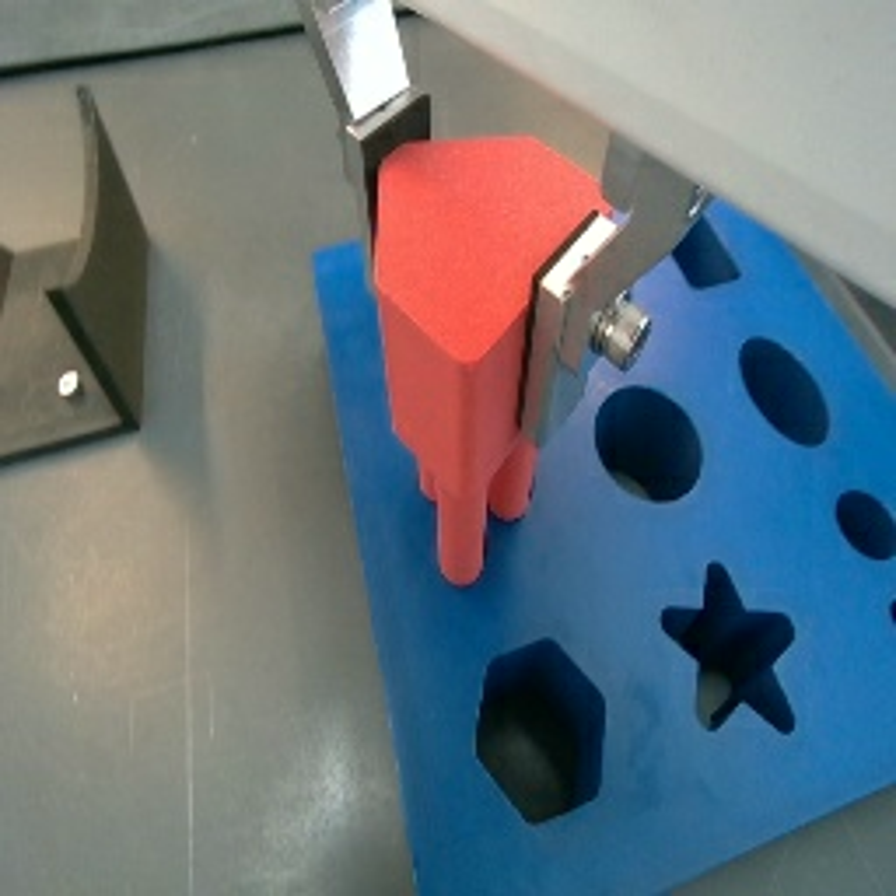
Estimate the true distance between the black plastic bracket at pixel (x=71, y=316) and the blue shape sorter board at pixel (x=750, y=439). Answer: 288 millimetres
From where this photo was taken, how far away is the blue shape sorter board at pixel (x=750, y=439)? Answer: 221 millimetres
